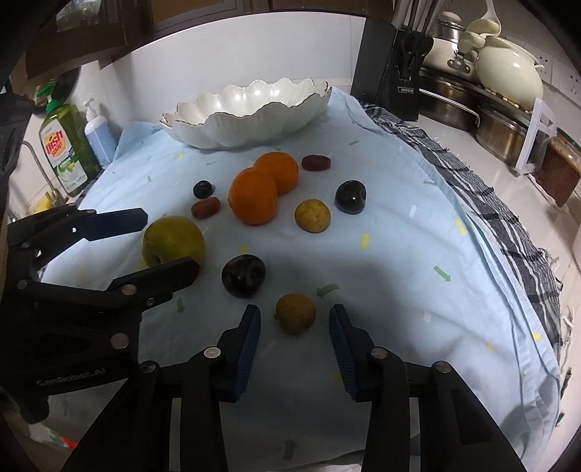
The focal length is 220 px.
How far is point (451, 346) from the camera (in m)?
0.09
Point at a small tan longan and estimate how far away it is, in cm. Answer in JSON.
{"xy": [295, 313], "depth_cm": 11.8}
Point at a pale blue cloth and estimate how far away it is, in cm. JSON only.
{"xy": [399, 291], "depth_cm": 13.1}
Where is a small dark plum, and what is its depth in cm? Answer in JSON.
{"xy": [203, 189], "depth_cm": 21.6}
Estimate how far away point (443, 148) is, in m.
0.28
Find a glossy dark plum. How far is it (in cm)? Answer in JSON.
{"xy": [349, 196], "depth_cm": 17.5}
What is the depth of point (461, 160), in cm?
25.5
